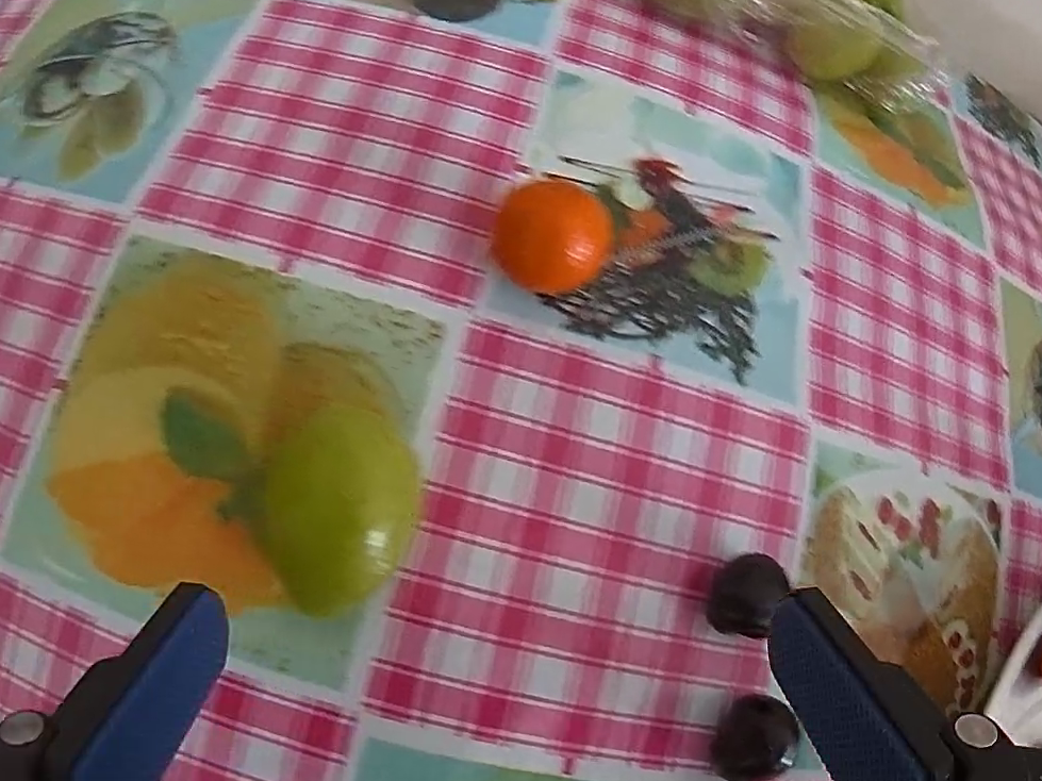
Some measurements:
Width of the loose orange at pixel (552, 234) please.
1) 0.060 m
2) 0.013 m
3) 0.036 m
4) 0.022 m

3)

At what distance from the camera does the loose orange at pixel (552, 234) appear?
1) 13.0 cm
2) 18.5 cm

2)

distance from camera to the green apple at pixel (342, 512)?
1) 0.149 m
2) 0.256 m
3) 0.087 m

1)

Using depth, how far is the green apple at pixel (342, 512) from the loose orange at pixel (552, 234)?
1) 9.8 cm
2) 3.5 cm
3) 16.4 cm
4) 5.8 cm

1)

